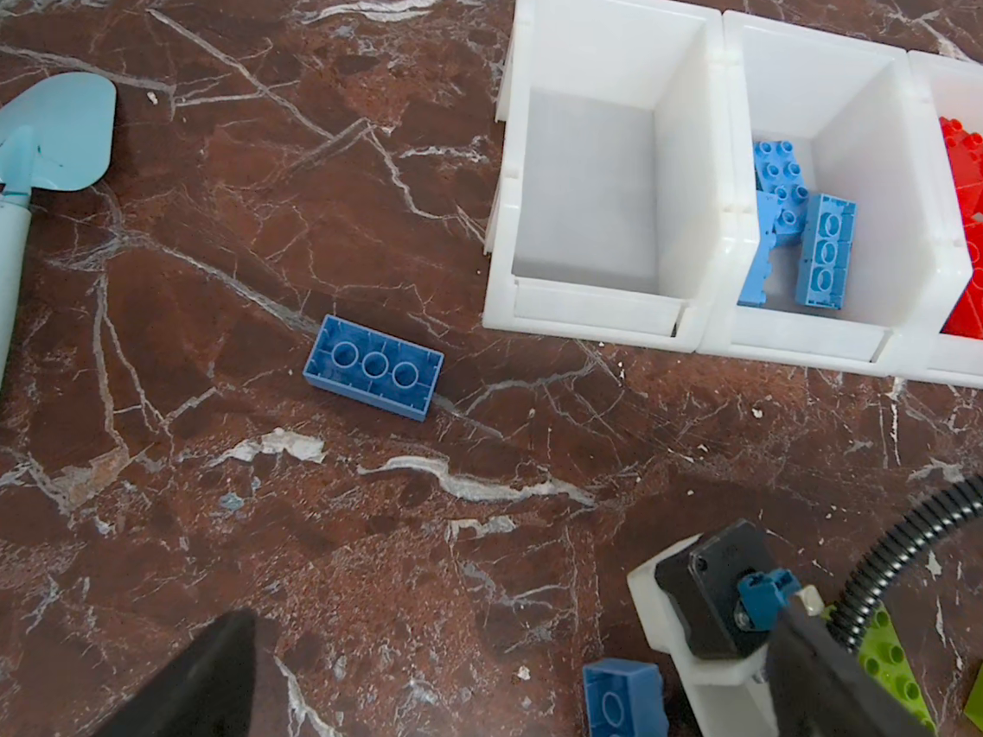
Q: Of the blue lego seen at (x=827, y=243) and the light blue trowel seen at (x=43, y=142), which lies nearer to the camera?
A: The light blue trowel.
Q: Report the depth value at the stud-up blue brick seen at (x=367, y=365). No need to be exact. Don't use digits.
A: Thirty centimetres.
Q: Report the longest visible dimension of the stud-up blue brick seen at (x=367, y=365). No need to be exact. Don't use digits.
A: Seven centimetres.
